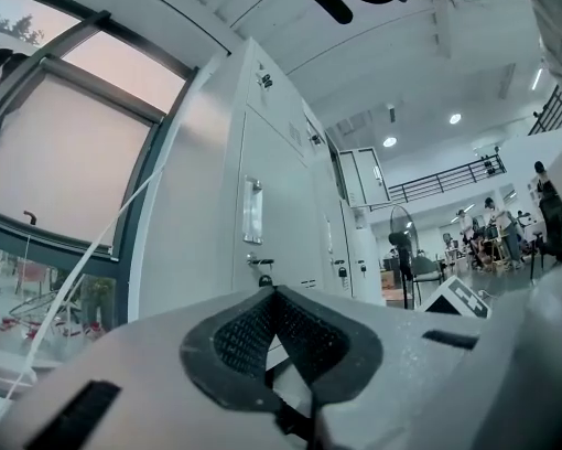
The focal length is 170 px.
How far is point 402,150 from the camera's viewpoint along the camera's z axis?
5115mm

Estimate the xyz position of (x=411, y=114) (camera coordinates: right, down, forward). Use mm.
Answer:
(3956, -3150, 3576)

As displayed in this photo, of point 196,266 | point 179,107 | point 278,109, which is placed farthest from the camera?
point 179,107

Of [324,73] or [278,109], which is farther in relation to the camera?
[324,73]

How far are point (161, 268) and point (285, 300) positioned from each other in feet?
1.05

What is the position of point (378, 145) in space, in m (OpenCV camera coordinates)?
(3.496, -2.739, 5.016)

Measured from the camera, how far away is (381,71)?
1199mm

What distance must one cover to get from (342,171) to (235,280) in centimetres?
102.9

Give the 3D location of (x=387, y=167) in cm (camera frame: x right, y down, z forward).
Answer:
(422.6, -218.2, 570.8)

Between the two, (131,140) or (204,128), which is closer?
(204,128)

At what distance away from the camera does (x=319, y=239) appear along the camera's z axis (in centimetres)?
44.4

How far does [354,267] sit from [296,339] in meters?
0.69

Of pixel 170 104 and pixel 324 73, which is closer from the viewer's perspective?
pixel 170 104

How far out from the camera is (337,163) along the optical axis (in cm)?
106.3

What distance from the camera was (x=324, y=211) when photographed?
0.53 metres

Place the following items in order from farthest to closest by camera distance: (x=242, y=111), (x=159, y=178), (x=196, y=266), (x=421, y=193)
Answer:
(x=421, y=193) > (x=159, y=178) > (x=242, y=111) > (x=196, y=266)

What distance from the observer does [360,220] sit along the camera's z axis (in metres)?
1.03

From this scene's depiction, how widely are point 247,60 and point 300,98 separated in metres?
0.37

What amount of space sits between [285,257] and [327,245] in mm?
213

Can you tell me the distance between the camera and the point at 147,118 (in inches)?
26.71

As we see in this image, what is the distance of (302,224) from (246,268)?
0.20m

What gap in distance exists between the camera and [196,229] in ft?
0.73

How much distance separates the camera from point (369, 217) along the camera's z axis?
247.69 inches
